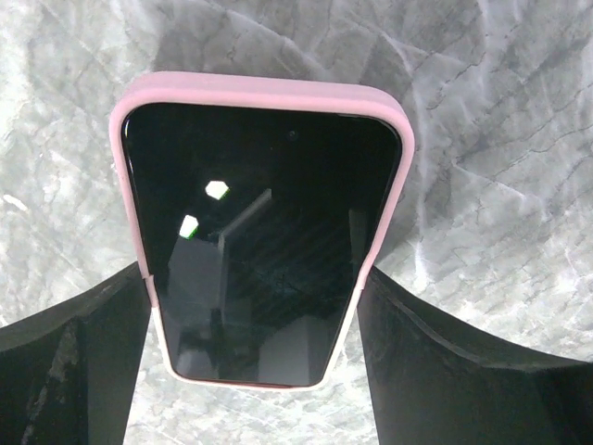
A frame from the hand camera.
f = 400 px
Operator: in the picture how much farther away the point at x=558, y=137 is than the point at x=435, y=375
(a) 0.04 meters (b) 0.08 meters
Robot: (a) 0.04 meters
Operator: Depth to the point at x=246, y=319, please.
(a) 0.14 meters (b) 0.25 meters
Robot: (a) 0.14 meters
Operator: The point at x=157, y=373 nearer to the lens than the point at x=523, y=205?
(a) Yes (b) No
Robot: (b) No
Operator: Does the point at x=5, y=252 sit beyond the 0.36 meters mark from the camera?
(a) No (b) Yes
Robot: (a) No
